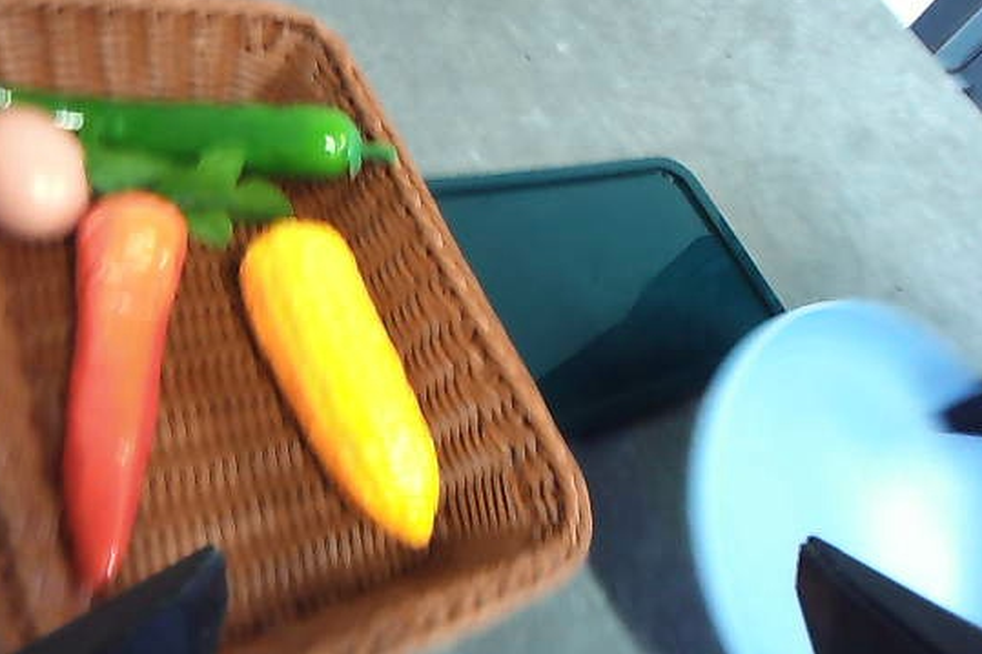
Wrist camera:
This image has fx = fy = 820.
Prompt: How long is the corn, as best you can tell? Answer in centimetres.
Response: 14.1 centimeters.

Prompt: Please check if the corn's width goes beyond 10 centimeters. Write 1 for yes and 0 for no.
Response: 0

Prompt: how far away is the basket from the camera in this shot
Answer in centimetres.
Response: 33.9 centimeters.

